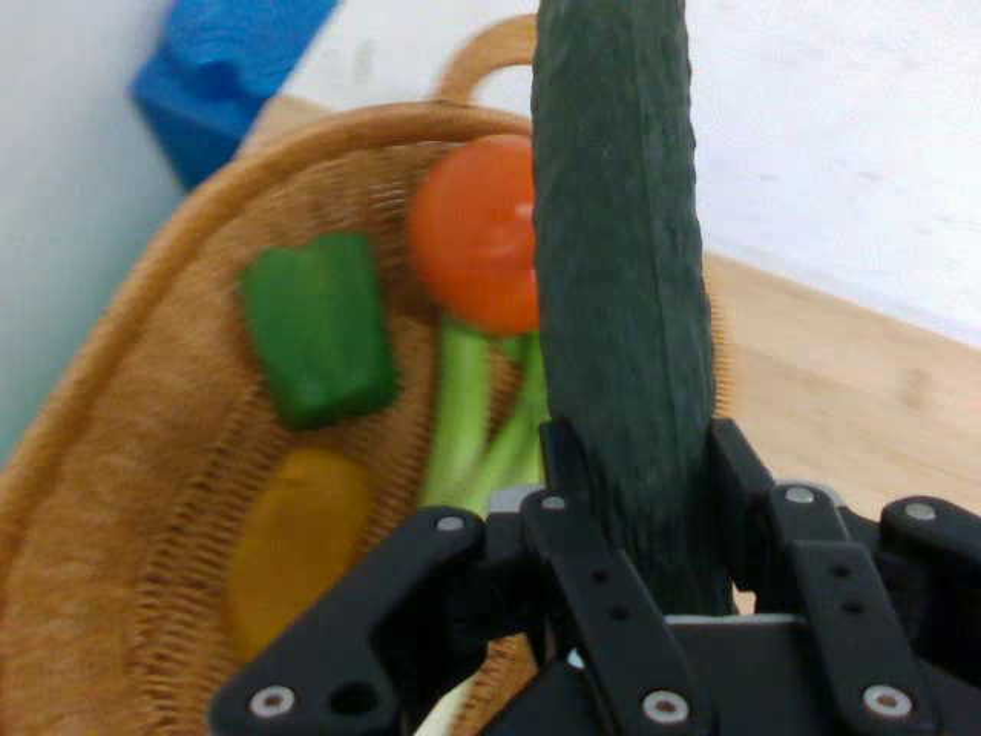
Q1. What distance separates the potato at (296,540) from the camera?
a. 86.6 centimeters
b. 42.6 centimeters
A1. b.

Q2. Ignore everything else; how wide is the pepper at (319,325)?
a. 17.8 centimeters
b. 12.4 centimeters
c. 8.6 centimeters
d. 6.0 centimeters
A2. d.

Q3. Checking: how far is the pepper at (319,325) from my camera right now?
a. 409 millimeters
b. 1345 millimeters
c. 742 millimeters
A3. a.

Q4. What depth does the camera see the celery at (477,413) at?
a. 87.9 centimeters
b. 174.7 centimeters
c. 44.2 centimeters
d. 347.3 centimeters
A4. c.

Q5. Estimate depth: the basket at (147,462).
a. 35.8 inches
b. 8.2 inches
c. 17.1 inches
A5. c.

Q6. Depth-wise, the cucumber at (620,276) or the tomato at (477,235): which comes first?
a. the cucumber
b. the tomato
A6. a.

